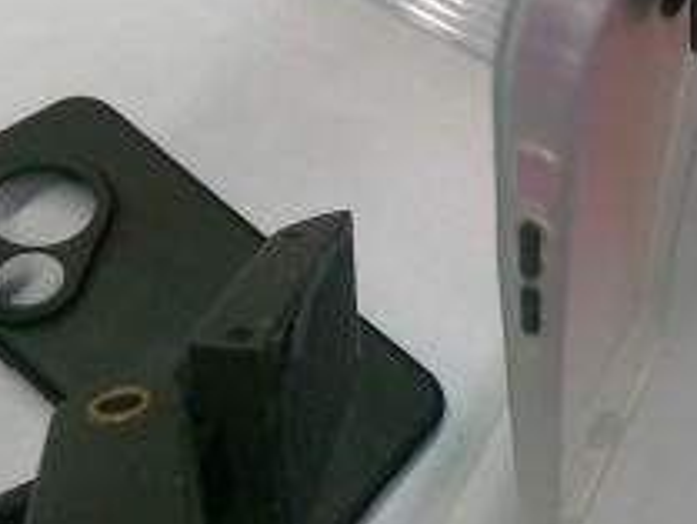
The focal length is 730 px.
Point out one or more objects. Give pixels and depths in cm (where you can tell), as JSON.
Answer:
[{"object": "black phone case", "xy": [111, 258], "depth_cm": 23.0}, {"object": "frosted case", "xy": [591, 158]}]

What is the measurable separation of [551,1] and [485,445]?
0.17 meters

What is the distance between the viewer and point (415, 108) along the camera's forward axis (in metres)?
0.30

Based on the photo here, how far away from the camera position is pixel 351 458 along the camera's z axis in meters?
0.21

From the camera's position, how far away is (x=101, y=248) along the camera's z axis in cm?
23.1

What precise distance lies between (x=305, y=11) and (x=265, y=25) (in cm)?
2.0

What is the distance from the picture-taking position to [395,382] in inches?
8.70

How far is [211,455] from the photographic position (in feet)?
0.25

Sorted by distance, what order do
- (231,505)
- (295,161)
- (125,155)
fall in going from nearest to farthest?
(231,505)
(125,155)
(295,161)

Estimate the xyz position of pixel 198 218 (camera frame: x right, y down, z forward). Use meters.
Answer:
(-0.046, -0.014, 0.241)

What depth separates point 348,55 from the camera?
0.30 m

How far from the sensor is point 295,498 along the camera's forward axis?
0.08 m

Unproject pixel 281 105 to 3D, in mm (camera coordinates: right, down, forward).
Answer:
(-24, -60, 286)

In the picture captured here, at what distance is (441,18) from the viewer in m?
0.33

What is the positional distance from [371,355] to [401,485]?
4.0 centimetres

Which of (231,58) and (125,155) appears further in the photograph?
(231,58)

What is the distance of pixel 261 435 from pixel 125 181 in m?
0.18

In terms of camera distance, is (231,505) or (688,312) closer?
(231,505)
